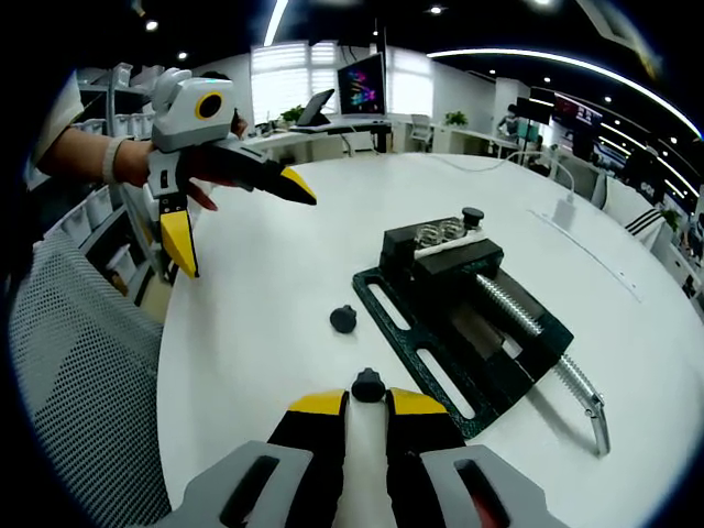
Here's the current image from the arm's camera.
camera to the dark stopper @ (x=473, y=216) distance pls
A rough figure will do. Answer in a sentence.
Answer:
I'd say 6in.
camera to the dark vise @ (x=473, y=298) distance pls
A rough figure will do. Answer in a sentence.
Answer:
I'd say 6in.
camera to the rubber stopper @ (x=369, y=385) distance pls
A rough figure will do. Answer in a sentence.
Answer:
I'd say 5in.
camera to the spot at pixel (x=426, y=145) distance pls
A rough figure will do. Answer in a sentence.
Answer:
I'd say 138in.
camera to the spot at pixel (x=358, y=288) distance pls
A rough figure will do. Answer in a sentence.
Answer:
I'd say 7in.
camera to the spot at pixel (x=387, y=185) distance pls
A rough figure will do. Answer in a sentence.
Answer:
I'd say 16in.
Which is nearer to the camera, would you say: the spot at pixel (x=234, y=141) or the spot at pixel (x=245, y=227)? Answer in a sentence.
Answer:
Pretty sure it's the spot at pixel (x=234, y=141).
